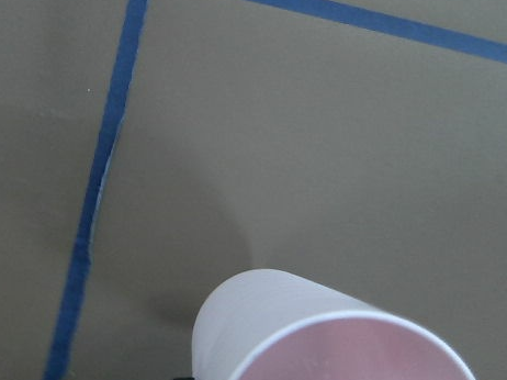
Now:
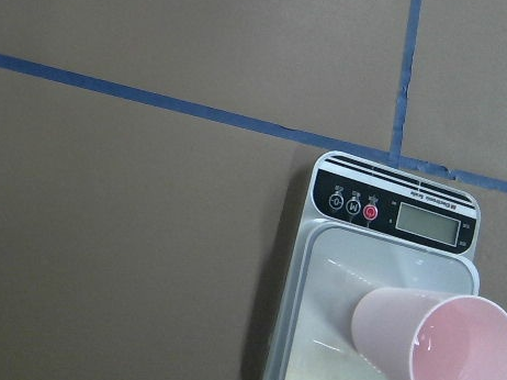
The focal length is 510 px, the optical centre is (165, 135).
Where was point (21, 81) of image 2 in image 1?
[318, 33]
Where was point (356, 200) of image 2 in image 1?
out of view
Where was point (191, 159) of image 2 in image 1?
out of view
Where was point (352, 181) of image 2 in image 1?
out of view
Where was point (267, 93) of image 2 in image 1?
out of view
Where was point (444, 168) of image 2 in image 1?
out of view
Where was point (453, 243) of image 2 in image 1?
out of view
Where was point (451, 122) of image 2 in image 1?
out of view
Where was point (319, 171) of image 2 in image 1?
out of view
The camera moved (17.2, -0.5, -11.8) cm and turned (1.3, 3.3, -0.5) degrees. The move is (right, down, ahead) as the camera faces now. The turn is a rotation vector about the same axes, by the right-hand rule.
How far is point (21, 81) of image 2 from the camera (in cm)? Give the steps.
Match in image 1: (318, 33)
Lens distortion: small
With the camera's turn undone = (318, 33) rotated by (-1.3, -3.3, 0.5) degrees = (287, 48)
Disparity in x = 287 - 21 = 266 px
Pixels from centre = 287 - 165 = 122 px
Depth = (focal length × move right - pixels from centre × move ahead) / disparity = (510 × 17.2 - 122 × (-11.8)) / 266 = (8772 - (-1439.6)) / 266 = 10211.6 / 266 = 38.4 cm
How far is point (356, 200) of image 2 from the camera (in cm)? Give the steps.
Match in image 1: out of view, so can't triangulate
Depth by eye ≈ 39.8 cm
